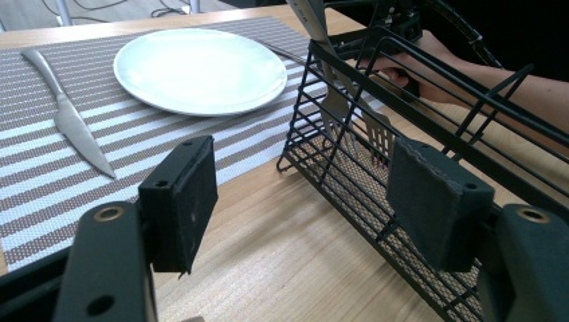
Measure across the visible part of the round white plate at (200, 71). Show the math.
True span: about 19.5 cm
Edge pixels: (114, 63), (286, 81)
Apparent span = sqrt((286 - 114)^2 + (81 - 63)^2) = 173 px
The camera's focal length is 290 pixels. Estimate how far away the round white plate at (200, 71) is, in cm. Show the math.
Distance = focal length * true span / apparent span = 290 * 19.5 / 173 = 32.7 cm
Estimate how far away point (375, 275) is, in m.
0.218
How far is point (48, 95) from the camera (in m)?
0.290
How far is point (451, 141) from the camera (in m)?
0.134
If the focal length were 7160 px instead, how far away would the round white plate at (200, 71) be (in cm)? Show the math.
Distance = focal length * true span / apparent span = 7160 * 19.5 / 173 = 807.1 cm
